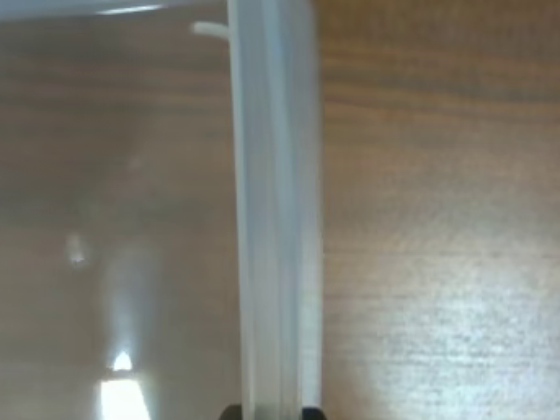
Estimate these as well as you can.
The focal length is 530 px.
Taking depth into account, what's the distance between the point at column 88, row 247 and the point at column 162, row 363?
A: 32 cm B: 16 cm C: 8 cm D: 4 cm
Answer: C
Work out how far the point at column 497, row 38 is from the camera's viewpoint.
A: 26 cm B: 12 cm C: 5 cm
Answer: A
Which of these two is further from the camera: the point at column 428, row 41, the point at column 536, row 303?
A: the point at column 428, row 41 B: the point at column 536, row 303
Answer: B
